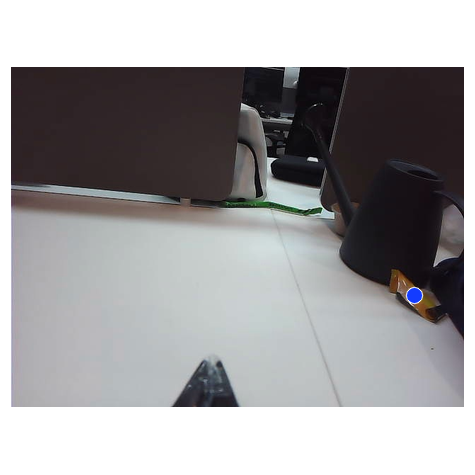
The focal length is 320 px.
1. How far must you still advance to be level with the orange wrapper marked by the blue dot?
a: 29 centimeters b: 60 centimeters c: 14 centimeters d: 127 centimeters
a
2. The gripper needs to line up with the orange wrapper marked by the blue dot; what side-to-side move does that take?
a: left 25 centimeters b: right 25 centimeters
b
